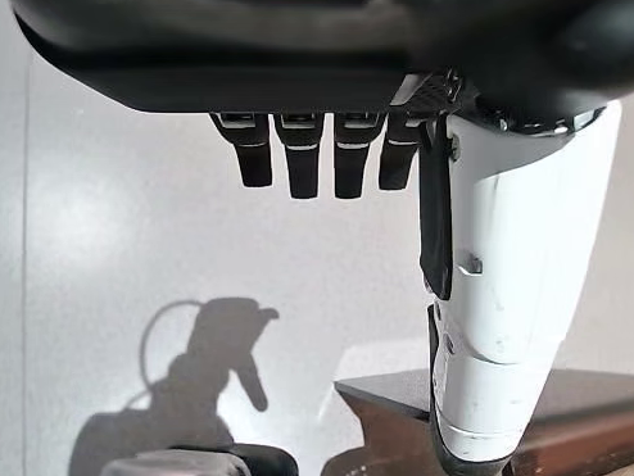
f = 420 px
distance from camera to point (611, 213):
0.734 metres
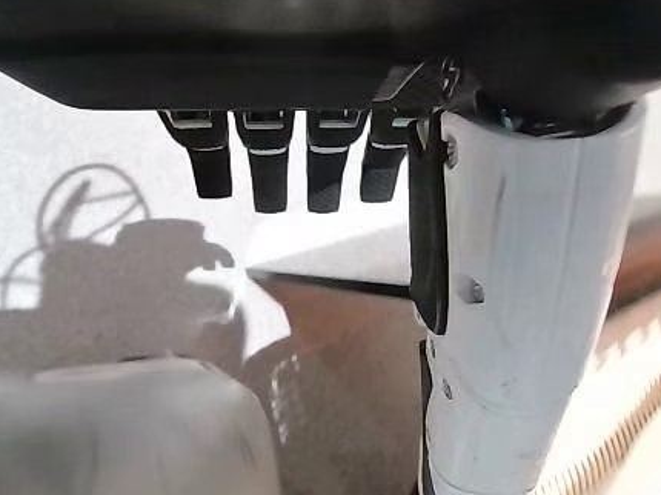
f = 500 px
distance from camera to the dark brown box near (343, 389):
0.543 metres
